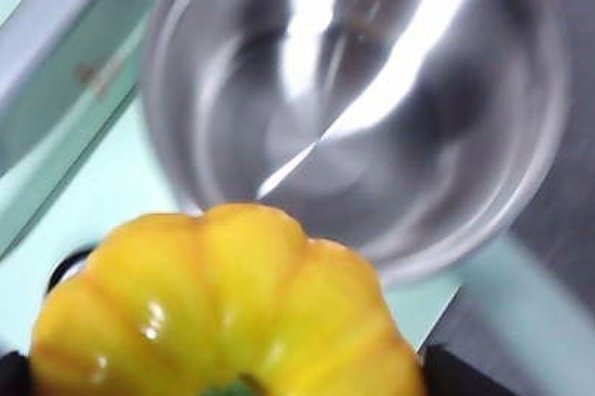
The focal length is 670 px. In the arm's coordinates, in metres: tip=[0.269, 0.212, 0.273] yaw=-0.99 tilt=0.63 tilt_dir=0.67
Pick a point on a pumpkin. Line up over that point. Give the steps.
Pumpkin: at (221, 364)
Spot straight below the gripper: (227, 371)
Gap right in the picture ≈ -0.001 m
Gap up in the picture ≈ 0.001 m
Picture right, in the arm's axes = (cos(yaw), sin(yaw)) = (cos(-0.99), sin(-0.99)) = (0.549, -0.836)
Picture up, in the arm's axes = (-sin(yaw), cos(yaw)) = (0.836, 0.549)
Move = gap right × picture right + gap up × picture up = -0.001 × (0.549, -0.836) + 0.001 × (0.836, 0.549) = (0.000, 0.001) m
Goal = tip + move = (0.269, 0.212) + (0.000, 0.001) = (0.269, 0.213) m
Distance to move = √(0.000² + 0.001²) = 0.001 m
Lined up already (within 0.02 m)? 0.001 < 0.02, so yes
